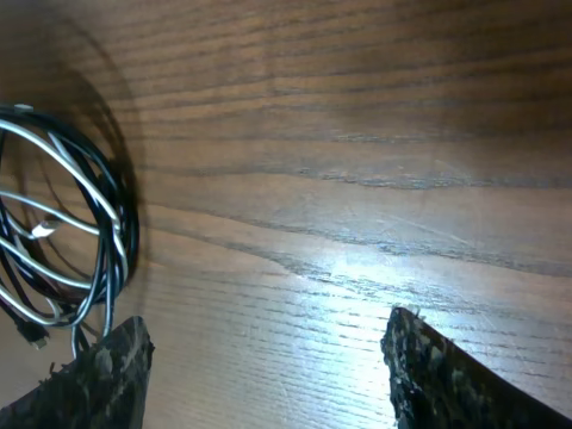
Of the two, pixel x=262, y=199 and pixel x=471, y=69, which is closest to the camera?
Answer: Pixel x=471, y=69 sits closer.
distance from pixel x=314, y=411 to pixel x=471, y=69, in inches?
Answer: About 6.4 inches apart.
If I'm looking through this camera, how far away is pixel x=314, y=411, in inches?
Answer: Somewhere near 7.5 inches.
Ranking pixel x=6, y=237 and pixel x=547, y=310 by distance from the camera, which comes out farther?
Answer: That would be pixel x=6, y=237.
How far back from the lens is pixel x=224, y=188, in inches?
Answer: Roughly 7.0 inches.
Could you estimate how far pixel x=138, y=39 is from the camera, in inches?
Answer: 6.9 inches.
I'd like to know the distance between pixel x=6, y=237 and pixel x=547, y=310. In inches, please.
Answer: approx 11.7 inches
